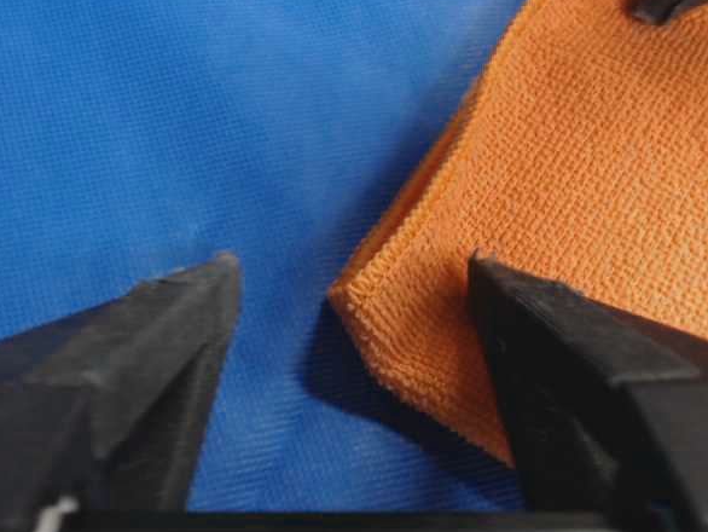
pixel (133, 19) depth ... 16.4 cm
measured depth of pixel (404, 260) ... 16.4 cm
pixel (97, 70) depth (from camera) ... 16.0 cm
camera-to-pixel (636, 232) distance ... 15.8 cm
